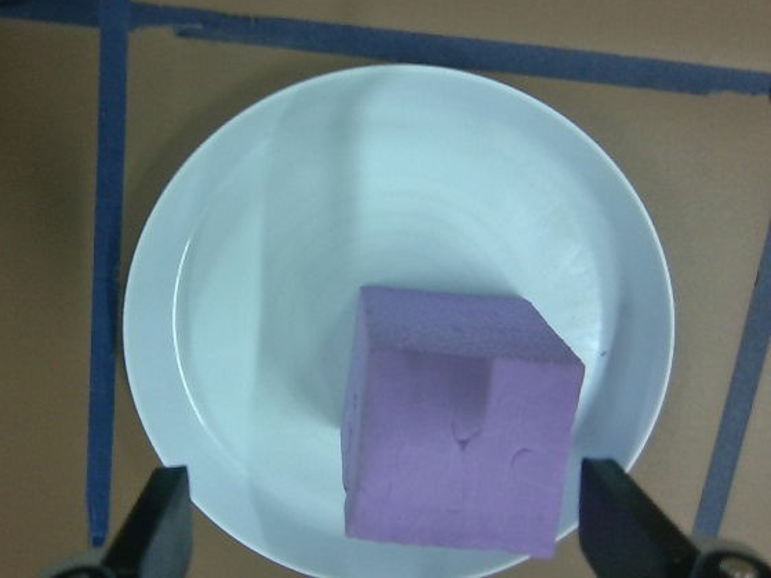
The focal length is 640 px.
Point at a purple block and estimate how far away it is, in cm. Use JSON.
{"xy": [459, 435], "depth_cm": 17.3}
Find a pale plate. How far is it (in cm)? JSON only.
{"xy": [247, 331], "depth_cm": 23.4}
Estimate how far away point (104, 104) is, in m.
0.224
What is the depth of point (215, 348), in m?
0.234
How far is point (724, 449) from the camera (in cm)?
24.2
